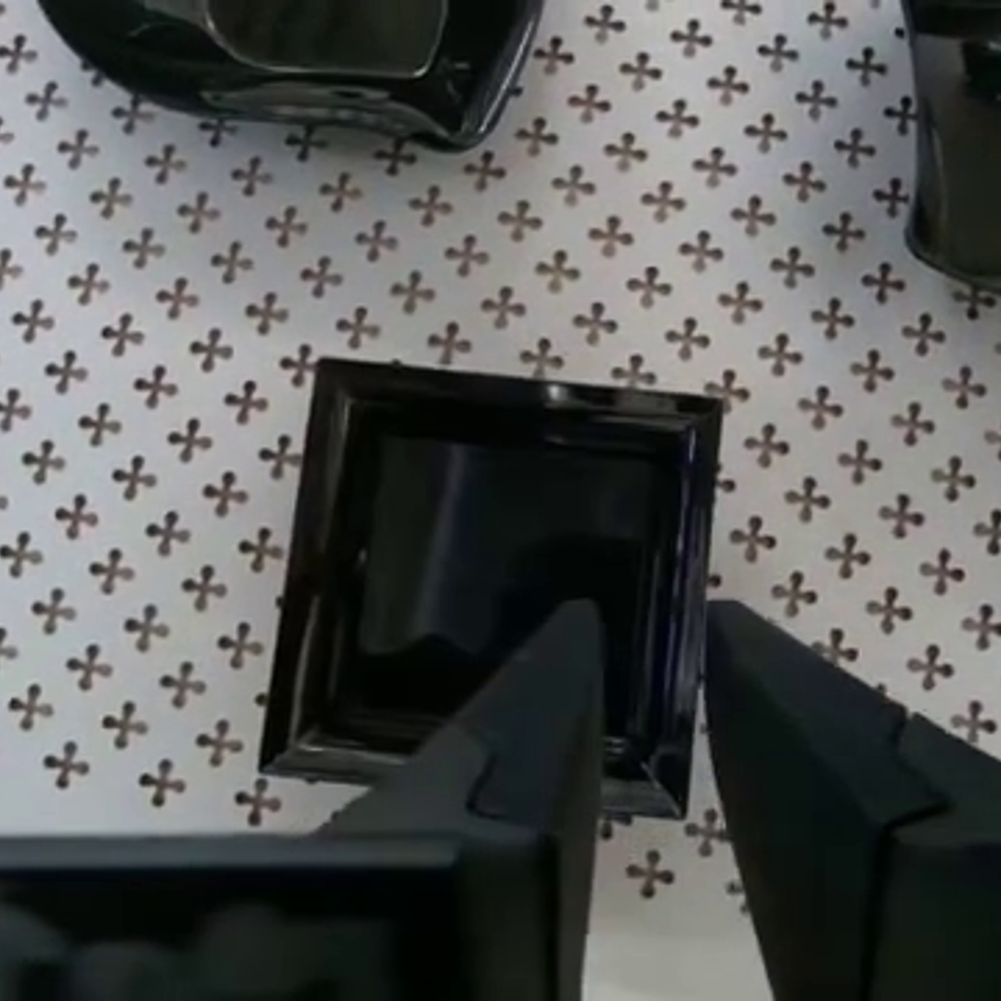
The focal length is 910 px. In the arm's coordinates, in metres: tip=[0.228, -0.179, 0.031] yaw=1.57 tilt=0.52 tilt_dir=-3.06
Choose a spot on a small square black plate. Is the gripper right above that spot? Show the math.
Small square black plate: at (507, 496)
Where the gripper would land: (664, 649)
Gap right in the picture ≈ -0.025 m
Gap up in the picture ≈ 0.023 m
Picture right, in the arm's axes = (cos(yaw), sin(yaw)) = (cos(1.57), sin(1.57)) = (0.001, 1.000)
Picture up, in the arm's axes = (-sin(yaw), cos(yaw)) = (-1.000, 0.001)
Move = gap right · picture right + gap up · picture up = -0.025 · (0.001, 1.000) + 0.023 · (-1.000, 0.001) = (-0.023, -0.025) m
Goal = tip + move = (0.228, -0.179) + (-0.023, -0.025) = (0.205, -0.204) m
Distance to move = √((-0.023)² + (-0.025)²) = 0.034 m
Lined up (within 0.02 m)? 0.034 ≥ 0.02, so no
